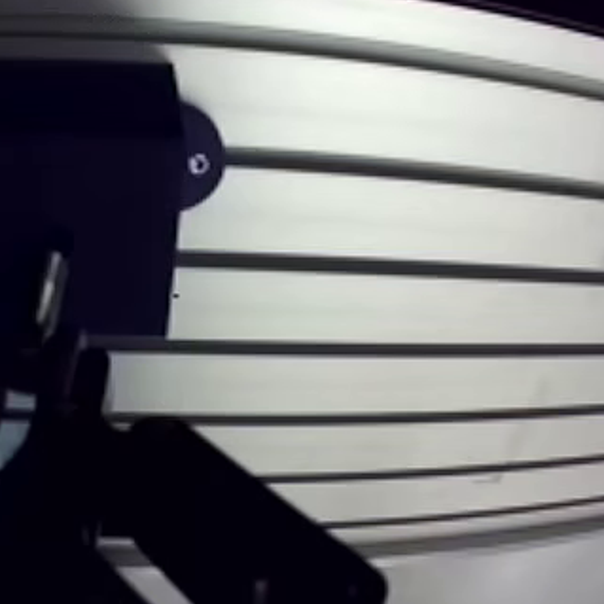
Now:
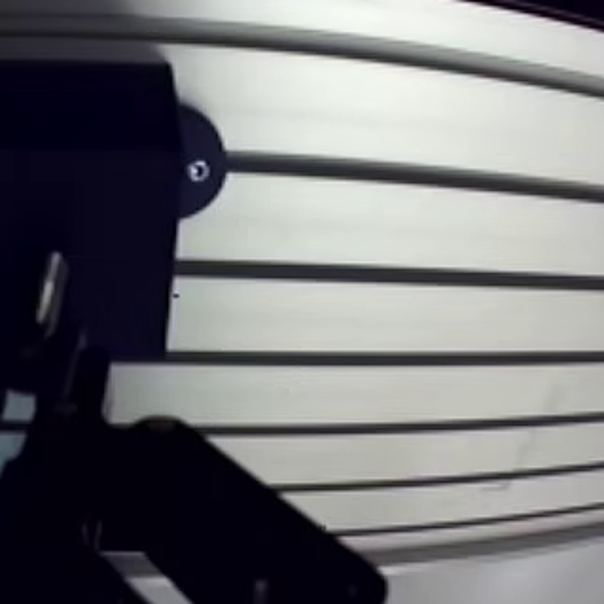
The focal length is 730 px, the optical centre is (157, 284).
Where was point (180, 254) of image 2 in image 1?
[181, 246]
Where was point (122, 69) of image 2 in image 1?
[126, 68]
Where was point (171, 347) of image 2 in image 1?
[171, 336]
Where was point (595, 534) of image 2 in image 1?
[587, 529]
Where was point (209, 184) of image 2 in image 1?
[208, 177]
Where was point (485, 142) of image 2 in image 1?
[472, 139]
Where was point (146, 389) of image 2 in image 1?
[145, 378]
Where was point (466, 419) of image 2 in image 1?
[458, 410]
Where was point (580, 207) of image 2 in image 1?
[564, 202]
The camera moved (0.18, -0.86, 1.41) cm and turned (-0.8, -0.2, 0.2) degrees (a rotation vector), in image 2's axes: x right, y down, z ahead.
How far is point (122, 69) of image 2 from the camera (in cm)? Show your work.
In image 1: (126, 68)
Lens distortion: too large to triangulate
Depth by eye ~ 24.0 cm
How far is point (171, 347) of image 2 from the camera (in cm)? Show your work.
In image 1: (171, 336)
Lens distortion: small
Corrected for the turn = (171, 336) rotated by (0.8, 0.2, -0.2) degrees = (174, 326)
Parallax in y = 326 - 347 = -21 px
Pixels from centre = 326 - 284 = 42 px
Depth = (focal length * move down - pixels from centre * move ahead) / parallax = (730 * (-0.86) - 42 * 1.41) / (-21) = (-627.8 - 59.22) / (-21) = -687.02 / (-21) = 32.7 cm
